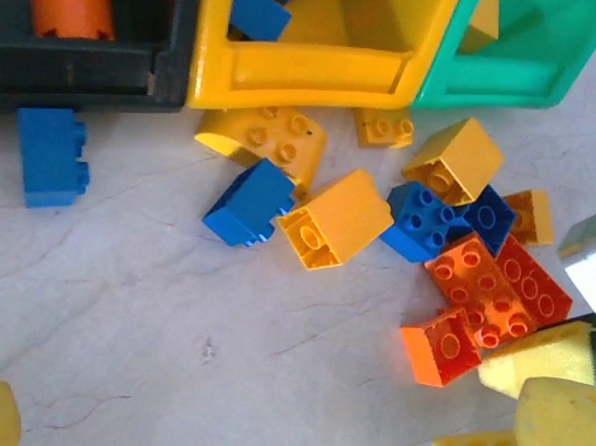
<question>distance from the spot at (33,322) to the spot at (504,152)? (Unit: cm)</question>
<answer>Close to 29.4 cm.</answer>
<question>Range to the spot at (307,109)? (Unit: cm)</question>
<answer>26.9 cm from the camera.</answer>
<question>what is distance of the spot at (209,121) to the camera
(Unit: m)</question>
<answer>The camera is 0.231 m from the spot at (209,121).</answer>
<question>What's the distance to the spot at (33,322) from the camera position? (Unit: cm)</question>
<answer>19.0 cm or so.</answer>
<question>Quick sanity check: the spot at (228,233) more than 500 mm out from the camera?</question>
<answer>no</answer>
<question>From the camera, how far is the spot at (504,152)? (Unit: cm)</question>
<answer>Its depth is about 33.7 cm.</answer>
